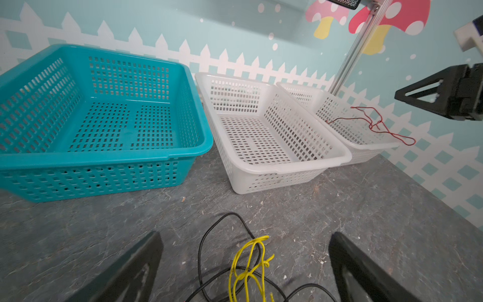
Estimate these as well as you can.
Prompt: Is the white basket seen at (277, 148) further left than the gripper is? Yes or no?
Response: No.

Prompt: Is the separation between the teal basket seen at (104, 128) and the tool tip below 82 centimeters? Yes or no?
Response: Yes.

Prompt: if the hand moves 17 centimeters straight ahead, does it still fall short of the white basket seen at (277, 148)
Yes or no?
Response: Yes.

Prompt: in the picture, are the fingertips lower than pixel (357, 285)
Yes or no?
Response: No.

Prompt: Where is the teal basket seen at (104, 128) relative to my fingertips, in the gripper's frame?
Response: Left: 28.7 centimeters, down: 4.0 centimeters, forward: 27.0 centimeters.

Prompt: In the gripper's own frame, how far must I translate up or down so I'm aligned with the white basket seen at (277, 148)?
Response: Down: 12.7 centimeters.

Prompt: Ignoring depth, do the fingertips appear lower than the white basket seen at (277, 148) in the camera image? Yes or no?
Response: Yes.

